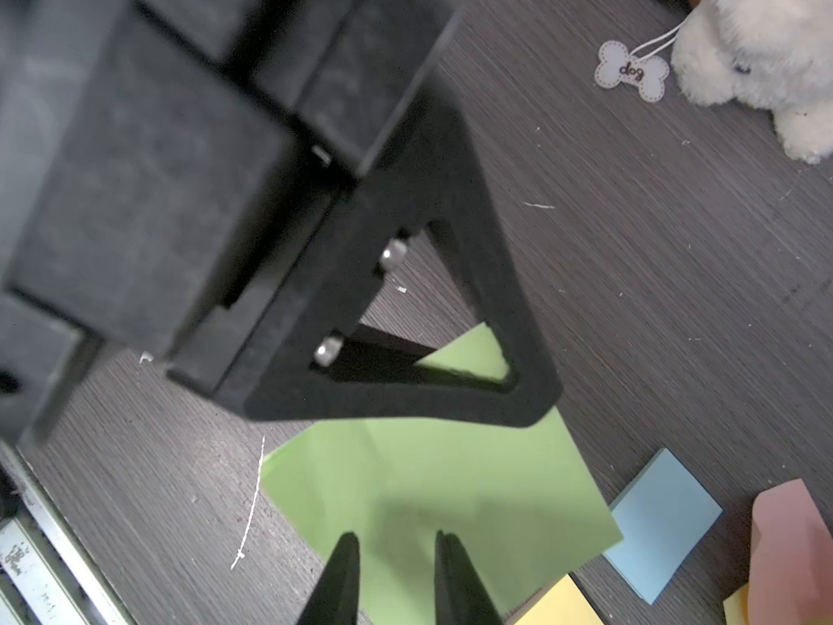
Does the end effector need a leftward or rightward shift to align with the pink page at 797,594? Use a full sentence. From the hand's current position, the pink page at 797,594 is to the right.
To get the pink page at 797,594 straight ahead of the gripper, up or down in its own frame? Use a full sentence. For pointing at the pink page at 797,594, the required vertical shift in the tool frame is down.
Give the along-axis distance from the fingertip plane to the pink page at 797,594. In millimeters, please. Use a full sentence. The approach-axis offset between the TCP and the pink page at 797,594 is 83 millimeters.
